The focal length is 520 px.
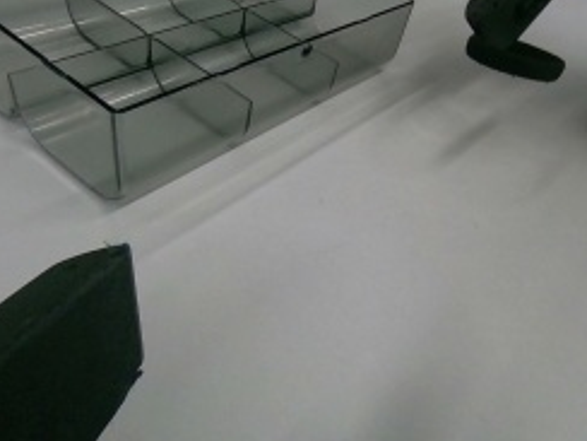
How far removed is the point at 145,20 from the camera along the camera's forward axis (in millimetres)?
290

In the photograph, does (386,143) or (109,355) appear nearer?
(109,355)

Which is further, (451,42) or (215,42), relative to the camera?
(451,42)

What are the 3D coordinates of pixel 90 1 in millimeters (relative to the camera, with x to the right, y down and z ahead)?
(-93, -101, 253)

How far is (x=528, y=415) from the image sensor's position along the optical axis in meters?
0.16

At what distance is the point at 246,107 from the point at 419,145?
93mm

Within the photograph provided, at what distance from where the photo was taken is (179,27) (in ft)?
0.83

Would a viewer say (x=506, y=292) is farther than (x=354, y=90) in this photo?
No

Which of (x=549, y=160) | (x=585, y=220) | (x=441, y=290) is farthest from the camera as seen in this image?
(x=549, y=160)

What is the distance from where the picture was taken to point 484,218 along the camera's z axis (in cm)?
23.0

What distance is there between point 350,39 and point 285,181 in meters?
0.08

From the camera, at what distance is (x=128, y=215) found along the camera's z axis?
19.5 cm

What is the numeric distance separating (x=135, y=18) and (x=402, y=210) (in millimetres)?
179

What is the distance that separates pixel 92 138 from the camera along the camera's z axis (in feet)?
0.59

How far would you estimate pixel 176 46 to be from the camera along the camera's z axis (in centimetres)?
25.7

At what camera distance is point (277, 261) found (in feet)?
0.63

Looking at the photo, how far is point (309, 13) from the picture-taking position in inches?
12.40

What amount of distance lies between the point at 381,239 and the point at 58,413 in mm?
155

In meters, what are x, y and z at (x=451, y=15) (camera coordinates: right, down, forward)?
(0.119, -0.154, 0.384)

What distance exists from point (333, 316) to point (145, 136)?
0.09 meters

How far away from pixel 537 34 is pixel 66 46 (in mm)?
333

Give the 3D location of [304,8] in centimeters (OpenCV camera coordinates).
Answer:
(0.7, -12.5, 31.0)

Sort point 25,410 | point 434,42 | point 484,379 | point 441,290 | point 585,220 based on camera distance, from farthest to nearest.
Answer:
point 434,42, point 585,220, point 441,290, point 484,379, point 25,410
